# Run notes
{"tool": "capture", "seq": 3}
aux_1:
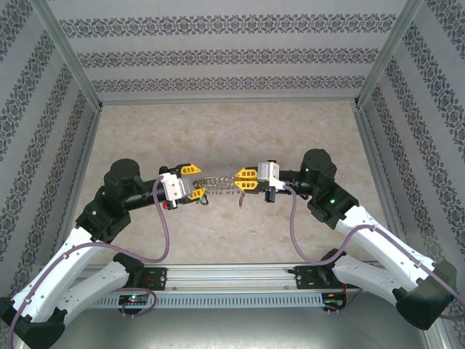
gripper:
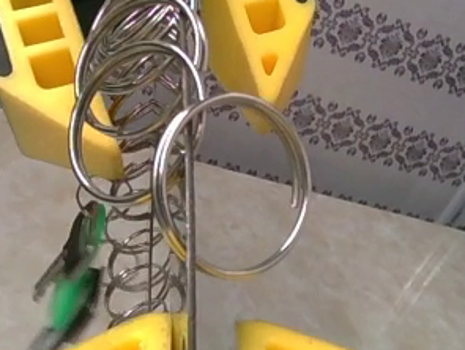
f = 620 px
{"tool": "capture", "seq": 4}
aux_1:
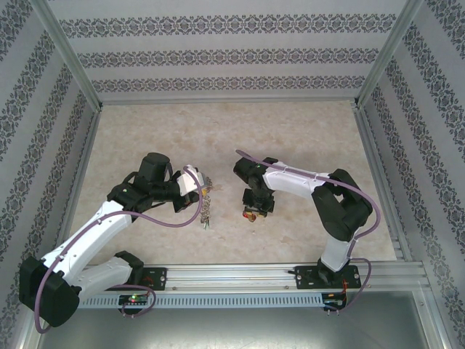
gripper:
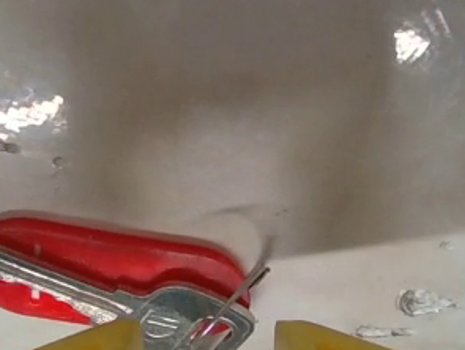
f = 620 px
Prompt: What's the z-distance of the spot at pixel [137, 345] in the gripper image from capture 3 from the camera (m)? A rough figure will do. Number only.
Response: 0.08

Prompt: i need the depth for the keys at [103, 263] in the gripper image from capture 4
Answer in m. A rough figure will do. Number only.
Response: 0.11

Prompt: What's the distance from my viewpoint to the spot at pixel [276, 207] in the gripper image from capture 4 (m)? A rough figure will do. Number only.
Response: 0.10

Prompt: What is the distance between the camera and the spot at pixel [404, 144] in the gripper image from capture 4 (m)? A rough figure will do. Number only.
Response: 0.09

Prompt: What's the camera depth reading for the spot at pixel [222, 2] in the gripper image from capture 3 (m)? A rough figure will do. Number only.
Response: 0.17

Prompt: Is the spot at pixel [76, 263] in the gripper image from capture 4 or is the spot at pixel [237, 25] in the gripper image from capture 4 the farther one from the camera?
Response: spot at pixel [76, 263] in the gripper image from capture 4

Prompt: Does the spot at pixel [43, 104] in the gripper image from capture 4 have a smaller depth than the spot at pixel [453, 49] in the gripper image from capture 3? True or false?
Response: true

